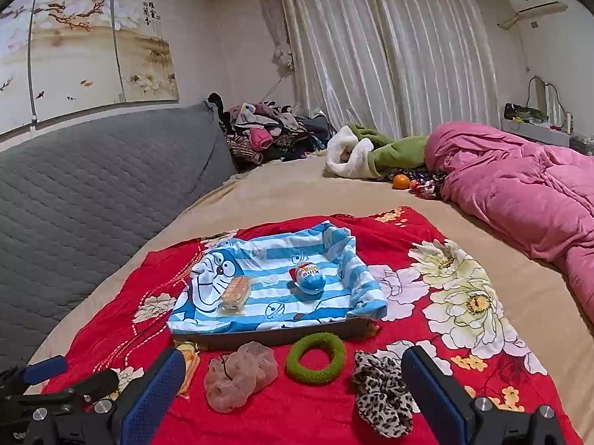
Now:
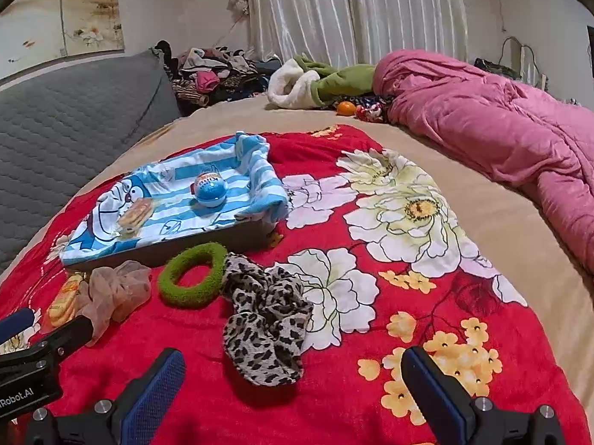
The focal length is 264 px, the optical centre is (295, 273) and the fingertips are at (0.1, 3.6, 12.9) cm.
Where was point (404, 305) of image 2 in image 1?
[467, 381]
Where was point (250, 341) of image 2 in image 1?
[383, 411]
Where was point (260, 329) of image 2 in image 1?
[386, 403]
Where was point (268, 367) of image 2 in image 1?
[395, 426]
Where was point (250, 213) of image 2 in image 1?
[361, 313]
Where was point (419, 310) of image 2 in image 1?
[477, 384]
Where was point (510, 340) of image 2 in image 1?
[532, 399]
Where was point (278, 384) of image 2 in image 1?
[400, 435]
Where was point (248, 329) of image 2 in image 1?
[381, 404]
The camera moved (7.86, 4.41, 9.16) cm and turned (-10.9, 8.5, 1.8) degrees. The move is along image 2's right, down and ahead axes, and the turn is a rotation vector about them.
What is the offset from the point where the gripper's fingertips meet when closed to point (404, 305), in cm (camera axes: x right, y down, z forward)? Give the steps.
Same point in image 1: (467, 381)
Lens distortion: too large to triangulate
Depth ≈ 18.3 cm
Right of the camera ≈ 8.1 cm
Down from the camera ≈ 2.4 cm
From the fingertips = (right, down, depth) - fingertips = (8.1, 2.4, 18.3) - (0.1, 3.6, 12.9) = (8.0, -1.2, 5.4) cm
Between the fingers? no
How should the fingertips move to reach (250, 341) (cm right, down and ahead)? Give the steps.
Same point in image 1: (383, 411)
Lens distortion: too large to triangulate
Depth ≈ 15.2 cm
Right of the camera ≈ -2.7 cm
Down from the camera ≈ 4.1 cm
From the fingertips = (right, down, depth) - fingertips = (-2.7, 4.1, 15.2) - (0.1, 3.6, 12.9) = (-2.8, 0.5, 2.3) cm
Between the fingers? no
